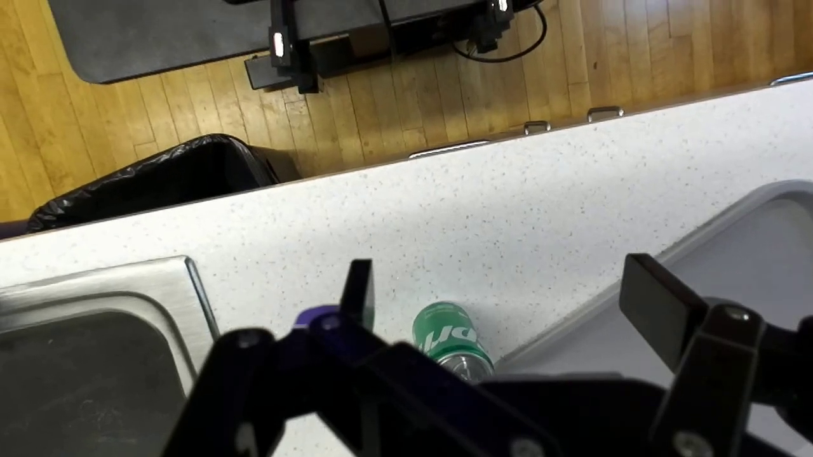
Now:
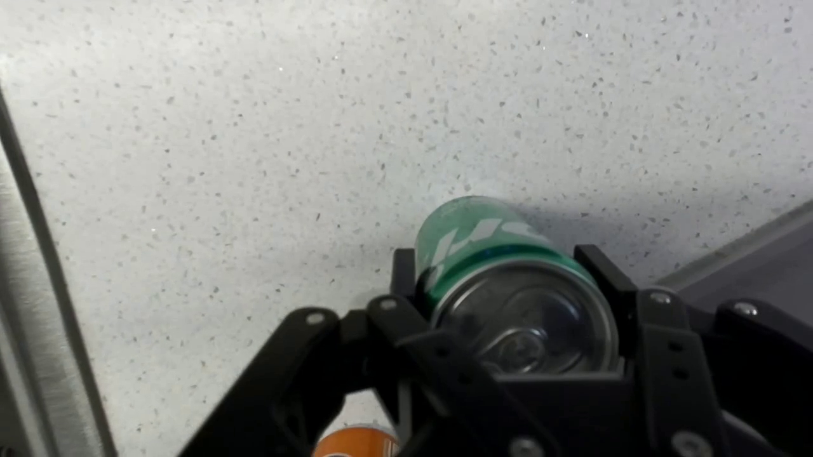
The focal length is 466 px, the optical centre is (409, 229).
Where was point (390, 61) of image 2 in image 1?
[393, 240]
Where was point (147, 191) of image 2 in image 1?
[272, 313]
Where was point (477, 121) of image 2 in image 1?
[439, 265]
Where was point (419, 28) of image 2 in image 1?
[407, 224]
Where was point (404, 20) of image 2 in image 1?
[399, 221]
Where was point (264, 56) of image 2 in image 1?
[330, 244]
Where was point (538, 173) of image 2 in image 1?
[472, 287]
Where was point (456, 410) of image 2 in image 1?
on the gripper
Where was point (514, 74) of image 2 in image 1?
[455, 241]
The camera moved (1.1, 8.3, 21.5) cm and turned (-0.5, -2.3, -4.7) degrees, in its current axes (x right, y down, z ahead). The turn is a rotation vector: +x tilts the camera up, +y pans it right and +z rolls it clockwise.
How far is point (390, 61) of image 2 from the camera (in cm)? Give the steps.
Match in image 1: (393, 240)
Lens distortion: small
With the camera's turn undone = (393, 240) rotated by (0.5, 2.3, 4.7) degrees = (411, 235)
Parallax in y = 235 - 61 = 174 px
Pixels from centre = 235 - 229 = 6 px
Depth = (focal length * move down - pixels from centre * move ahead) / parallax = (466 * 8.3 - 6 * 21.5) / 174 = (3867.8 - 129) / 174 = 3738.8 / 174 = 21.5 cm
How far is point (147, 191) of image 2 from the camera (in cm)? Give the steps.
Match in image 1: (272, 313)
Lens distortion: small
With the camera's turn undone = (272, 313) rotated by (0.5, 2.3, 4.7) degrees = (286, 297)
Parallax in x = 286 - 147 = 139 px
Pixels from centre = 286 - 409 = -123 px
Depth = (focal length * move right - pixels from centre * move ahead) / parallax = (466 * 1.1 - (-123) * 21.5) / 139 = (512.6 - (-2644.5)) / 139 = 3157.1 / 139 = 22.7 cm
